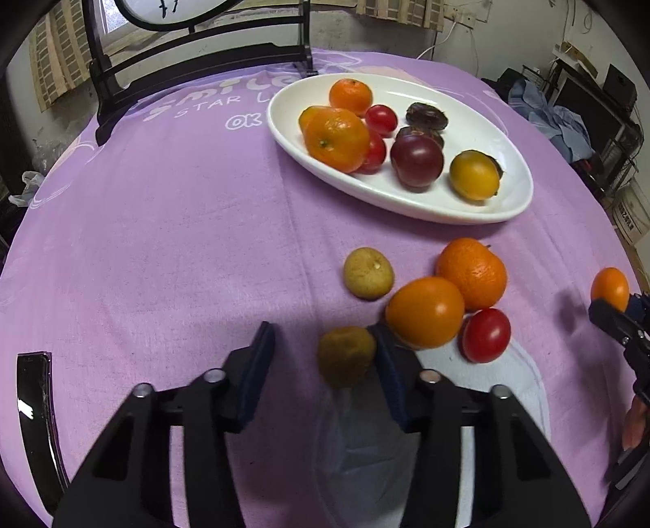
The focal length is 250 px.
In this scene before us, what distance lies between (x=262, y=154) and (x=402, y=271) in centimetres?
14.7

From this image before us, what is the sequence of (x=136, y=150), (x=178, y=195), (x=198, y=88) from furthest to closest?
(x=198, y=88) > (x=136, y=150) > (x=178, y=195)

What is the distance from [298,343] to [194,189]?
142 mm

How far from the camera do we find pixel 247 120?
0.225m

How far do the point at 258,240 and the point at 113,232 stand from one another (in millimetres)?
130

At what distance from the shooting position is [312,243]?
151 millimetres

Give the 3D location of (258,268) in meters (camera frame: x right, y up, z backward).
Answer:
(-0.038, -0.003, -0.140)

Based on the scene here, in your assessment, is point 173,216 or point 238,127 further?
point 238,127

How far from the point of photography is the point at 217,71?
0.919ft

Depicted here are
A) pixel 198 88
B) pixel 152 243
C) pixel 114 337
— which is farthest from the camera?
pixel 198 88

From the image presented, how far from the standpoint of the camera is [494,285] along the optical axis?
0.361 feet

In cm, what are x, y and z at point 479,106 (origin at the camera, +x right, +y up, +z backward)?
(25.5, 25.8, -29.2)

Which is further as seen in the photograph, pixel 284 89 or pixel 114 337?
pixel 284 89

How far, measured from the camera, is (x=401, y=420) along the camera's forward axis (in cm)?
6.6

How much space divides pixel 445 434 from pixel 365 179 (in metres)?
0.164

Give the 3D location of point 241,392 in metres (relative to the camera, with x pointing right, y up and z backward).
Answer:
(-0.027, -0.042, -0.071)

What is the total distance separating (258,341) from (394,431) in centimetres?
8.0

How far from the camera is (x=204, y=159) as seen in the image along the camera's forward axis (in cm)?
19.0

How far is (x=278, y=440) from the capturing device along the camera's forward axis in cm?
9.6

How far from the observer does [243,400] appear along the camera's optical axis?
69 millimetres

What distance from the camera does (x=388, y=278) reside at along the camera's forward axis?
12.0cm

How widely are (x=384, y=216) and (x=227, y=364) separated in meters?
0.133

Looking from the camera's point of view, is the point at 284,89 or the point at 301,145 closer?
the point at 301,145
